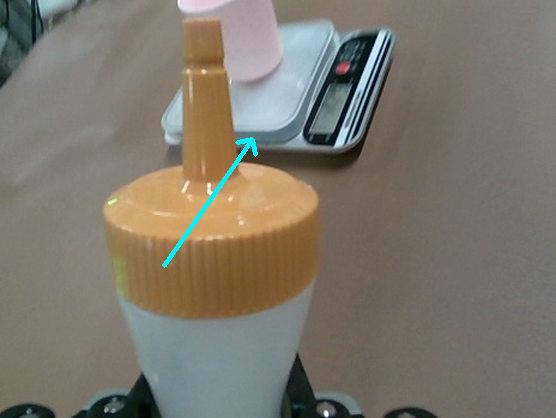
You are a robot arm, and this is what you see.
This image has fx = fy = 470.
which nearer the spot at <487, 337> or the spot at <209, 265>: The spot at <209, 265>.
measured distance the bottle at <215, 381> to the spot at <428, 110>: 33 cm.
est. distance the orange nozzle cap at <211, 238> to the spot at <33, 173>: 53 cm.
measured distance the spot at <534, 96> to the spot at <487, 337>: 19 cm.
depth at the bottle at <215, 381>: 11 cm.
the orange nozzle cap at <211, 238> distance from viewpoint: 9 cm.
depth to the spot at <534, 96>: 35 cm.
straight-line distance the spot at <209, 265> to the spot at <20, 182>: 54 cm.
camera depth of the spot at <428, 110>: 38 cm.
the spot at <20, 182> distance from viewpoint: 54 cm.
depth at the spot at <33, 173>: 54 cm.
